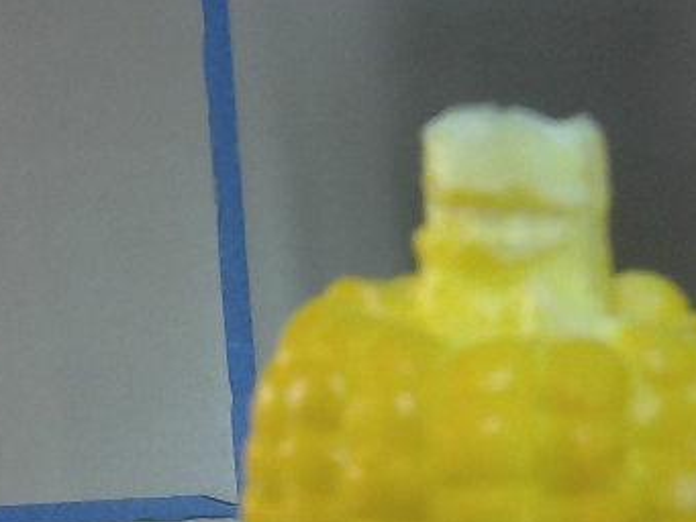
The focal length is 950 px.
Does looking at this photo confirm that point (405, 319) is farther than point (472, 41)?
No

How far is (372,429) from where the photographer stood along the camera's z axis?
0.297 feet

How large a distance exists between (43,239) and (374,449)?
11.05 inches

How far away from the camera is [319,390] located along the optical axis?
0.311 ft

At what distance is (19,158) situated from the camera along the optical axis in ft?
1.134

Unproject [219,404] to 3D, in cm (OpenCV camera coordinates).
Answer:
(-4.7, 5.2, 34.3)

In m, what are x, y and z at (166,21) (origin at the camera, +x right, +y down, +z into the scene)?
(-0.062, -0.082, 0.340)

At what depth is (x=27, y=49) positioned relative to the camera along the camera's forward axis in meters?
0.344

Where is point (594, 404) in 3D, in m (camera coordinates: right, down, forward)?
(0.023, 0.014, 0.088)

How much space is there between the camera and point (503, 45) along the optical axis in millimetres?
332

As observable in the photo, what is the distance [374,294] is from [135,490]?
269 millimetres

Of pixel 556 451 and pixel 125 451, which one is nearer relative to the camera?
pixel 556 451

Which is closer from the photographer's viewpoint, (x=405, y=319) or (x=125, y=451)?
(x=405, y=319)

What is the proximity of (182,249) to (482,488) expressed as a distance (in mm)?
267

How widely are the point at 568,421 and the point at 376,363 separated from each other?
19mm

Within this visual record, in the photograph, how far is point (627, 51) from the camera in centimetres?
32.9

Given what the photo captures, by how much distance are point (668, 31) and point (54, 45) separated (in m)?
0.213

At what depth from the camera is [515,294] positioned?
95 millimetres

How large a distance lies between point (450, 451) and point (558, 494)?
11 millimetres

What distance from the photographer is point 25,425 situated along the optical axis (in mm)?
349

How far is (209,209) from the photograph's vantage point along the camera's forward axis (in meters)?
0.342
